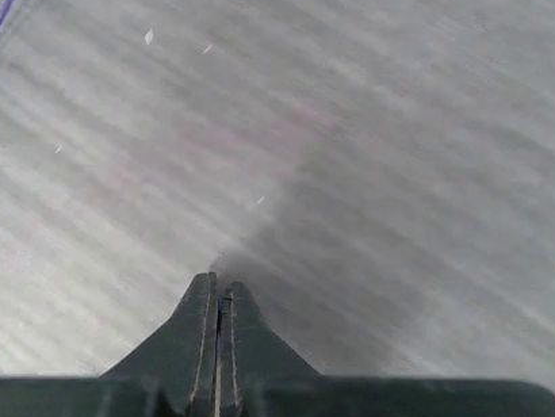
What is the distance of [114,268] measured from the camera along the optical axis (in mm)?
156

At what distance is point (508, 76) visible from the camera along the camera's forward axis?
0.147 meters

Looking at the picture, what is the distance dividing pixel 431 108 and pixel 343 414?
0.419 feet

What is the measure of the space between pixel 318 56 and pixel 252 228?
0.052m

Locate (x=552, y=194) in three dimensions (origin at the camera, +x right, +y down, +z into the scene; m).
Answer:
(0.072, -0.004, 0.145)

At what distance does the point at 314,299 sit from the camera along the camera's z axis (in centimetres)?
15.0

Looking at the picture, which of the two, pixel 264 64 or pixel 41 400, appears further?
pixel 264 64

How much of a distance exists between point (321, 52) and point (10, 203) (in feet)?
0.346

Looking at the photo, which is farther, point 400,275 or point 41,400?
point 400,275

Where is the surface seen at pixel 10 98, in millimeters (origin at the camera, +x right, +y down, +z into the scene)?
(-85, -35, 162)

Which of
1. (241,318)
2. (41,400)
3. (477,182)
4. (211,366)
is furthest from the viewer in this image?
(477,182)

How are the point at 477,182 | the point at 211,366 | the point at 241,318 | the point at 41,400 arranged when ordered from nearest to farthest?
the point at 41,400
the point at 211,366
the point at 241,318
the point at 477,182

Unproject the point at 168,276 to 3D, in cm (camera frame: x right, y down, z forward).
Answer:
(-3.2, 2.0, 15.4)

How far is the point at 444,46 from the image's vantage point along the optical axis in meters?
0.150

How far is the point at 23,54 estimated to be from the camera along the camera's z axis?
16.2cm

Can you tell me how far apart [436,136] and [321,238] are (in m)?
0.042

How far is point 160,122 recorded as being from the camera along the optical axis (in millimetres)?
156

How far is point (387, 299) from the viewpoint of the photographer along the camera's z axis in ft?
0.485

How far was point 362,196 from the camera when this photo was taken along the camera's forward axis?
0.150 m

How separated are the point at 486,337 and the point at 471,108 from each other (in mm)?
61

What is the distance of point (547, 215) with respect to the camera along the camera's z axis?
0.475 feet

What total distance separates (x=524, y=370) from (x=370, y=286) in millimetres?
45

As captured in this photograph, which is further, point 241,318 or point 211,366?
point 241,318
